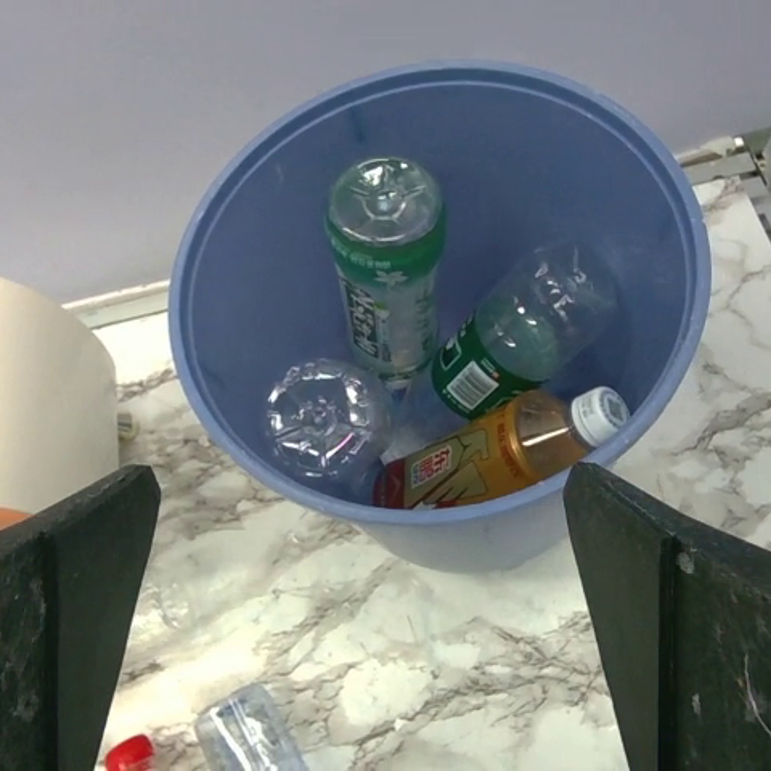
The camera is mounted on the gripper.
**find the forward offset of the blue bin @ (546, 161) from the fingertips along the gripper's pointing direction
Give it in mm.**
258 mm

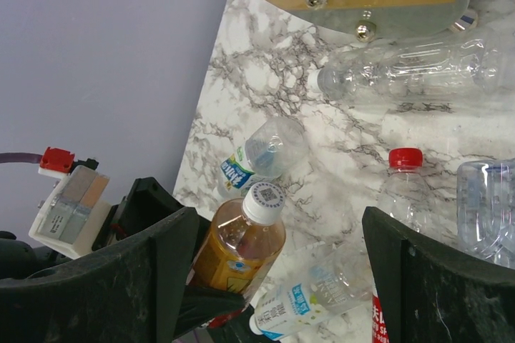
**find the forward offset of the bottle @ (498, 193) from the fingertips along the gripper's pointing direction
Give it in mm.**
58 mm

